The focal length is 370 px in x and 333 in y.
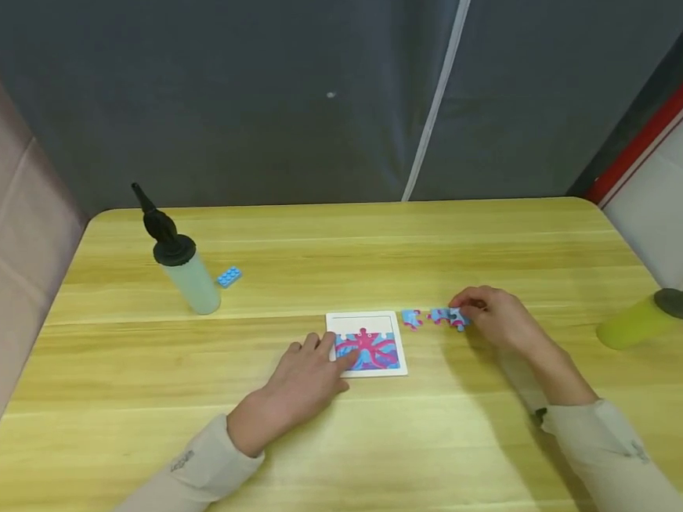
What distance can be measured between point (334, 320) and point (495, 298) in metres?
0.23

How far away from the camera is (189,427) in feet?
1.50

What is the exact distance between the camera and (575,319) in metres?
0.59

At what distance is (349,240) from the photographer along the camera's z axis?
2.135ft

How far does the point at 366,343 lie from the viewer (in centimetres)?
54.0

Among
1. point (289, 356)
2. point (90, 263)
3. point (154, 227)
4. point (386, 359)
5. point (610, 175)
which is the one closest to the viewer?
point (154, 227)

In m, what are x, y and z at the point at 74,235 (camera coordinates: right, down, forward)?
(-0.494, -0.043, 0.644)

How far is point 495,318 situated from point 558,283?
225 mm

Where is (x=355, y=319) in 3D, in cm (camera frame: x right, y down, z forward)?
(2.0, 10.8, 56.5)

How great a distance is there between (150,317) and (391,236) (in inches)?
16.93

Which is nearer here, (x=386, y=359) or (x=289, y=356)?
(x=289, y=356)

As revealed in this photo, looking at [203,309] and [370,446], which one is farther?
[203,309]

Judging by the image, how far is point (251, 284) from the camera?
592mm

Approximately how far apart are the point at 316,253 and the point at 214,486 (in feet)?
1.28

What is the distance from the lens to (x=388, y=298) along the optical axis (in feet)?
1.93

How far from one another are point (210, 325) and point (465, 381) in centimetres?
38.1

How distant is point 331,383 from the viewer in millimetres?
433

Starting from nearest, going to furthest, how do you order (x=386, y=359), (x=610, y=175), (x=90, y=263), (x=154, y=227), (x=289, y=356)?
(x=154, y=227)
(x=289, y=356)
(x=386, y=359)
(x=90, y=263)
(x=610, y=175)

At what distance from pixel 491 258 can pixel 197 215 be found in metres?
0.54

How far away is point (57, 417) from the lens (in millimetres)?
452

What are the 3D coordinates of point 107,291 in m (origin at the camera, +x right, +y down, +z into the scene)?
(-0.377, 0.063, 0.566)

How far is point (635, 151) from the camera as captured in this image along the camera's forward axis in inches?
27.89

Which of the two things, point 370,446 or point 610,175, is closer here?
point 370,446
